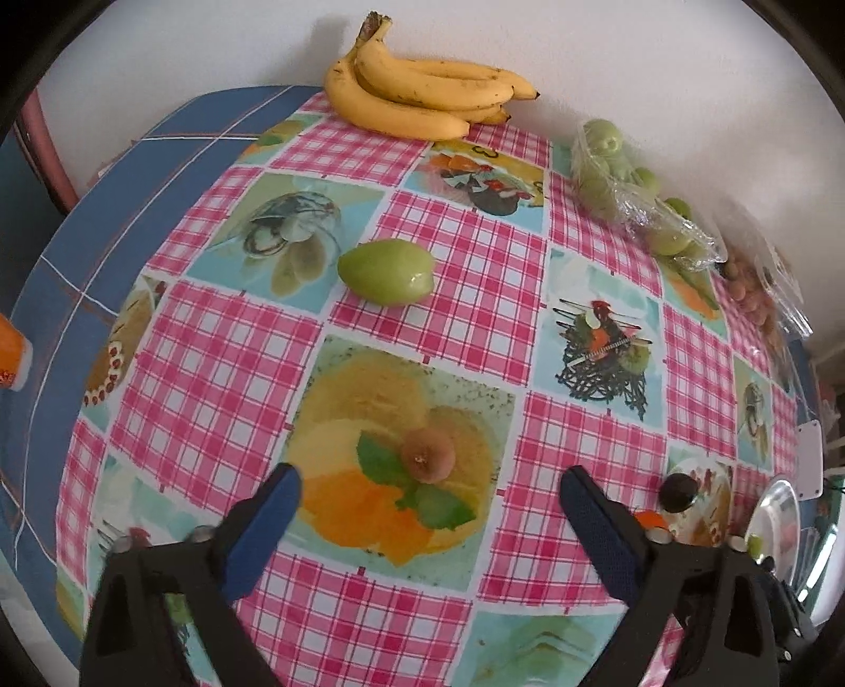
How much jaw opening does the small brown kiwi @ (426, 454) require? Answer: 1.0 in
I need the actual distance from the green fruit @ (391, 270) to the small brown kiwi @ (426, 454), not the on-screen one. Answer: 3.6 in
